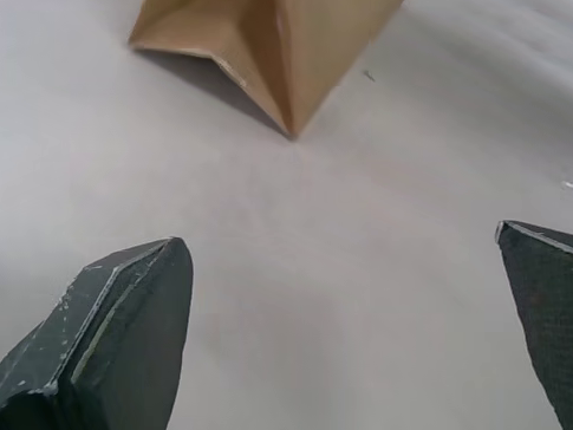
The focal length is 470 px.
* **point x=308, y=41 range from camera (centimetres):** 19.4
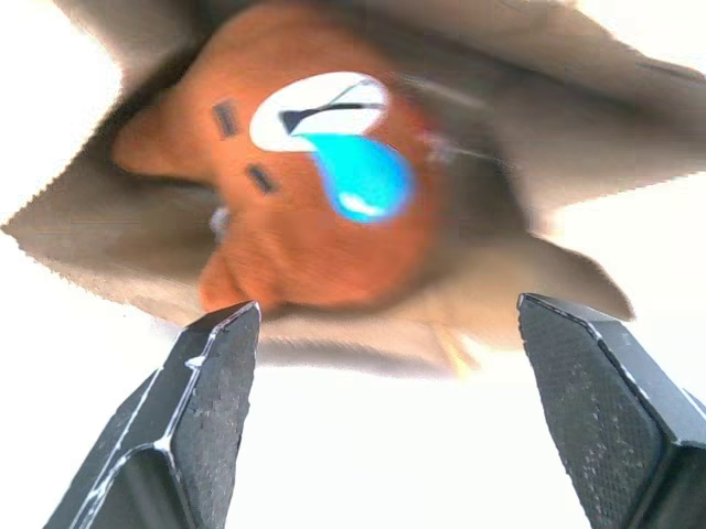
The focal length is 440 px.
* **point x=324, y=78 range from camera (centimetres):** 14.4
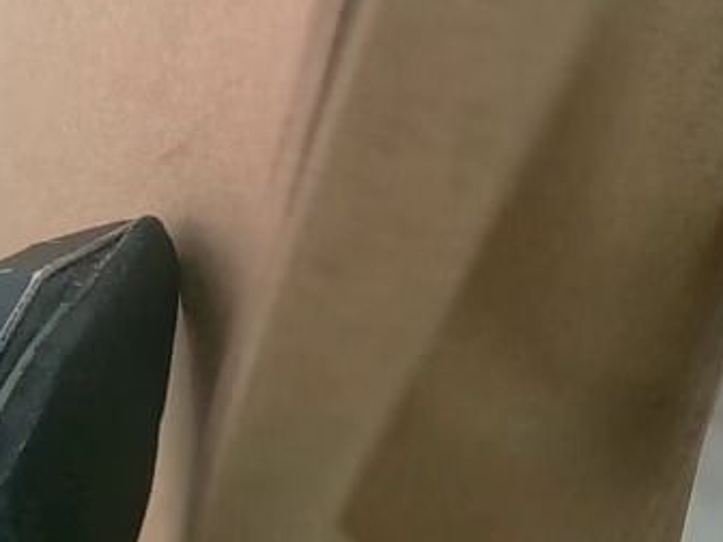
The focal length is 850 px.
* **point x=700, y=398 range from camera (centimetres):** 10.8
